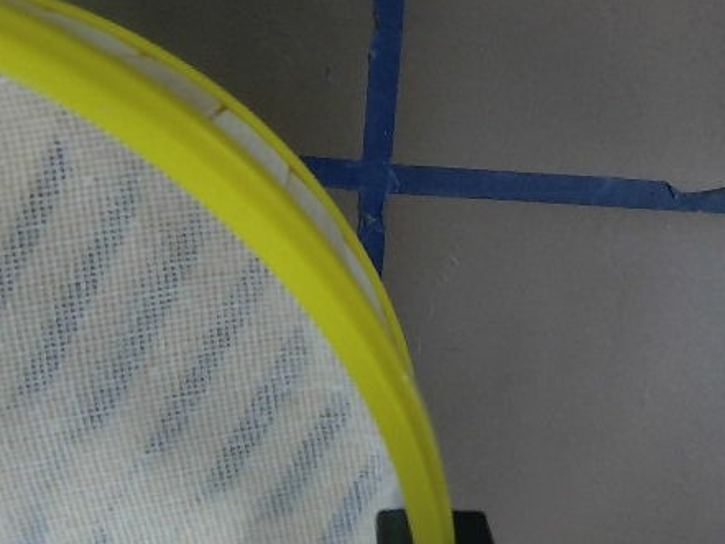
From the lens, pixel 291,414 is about 16.1 cm away.
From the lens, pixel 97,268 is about 15.3 cm away.
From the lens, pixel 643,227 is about 26.6 cm away.
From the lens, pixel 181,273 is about 15.3 cm away.
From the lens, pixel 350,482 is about 16.2 cm away.
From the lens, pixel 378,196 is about 25.8 cm away.
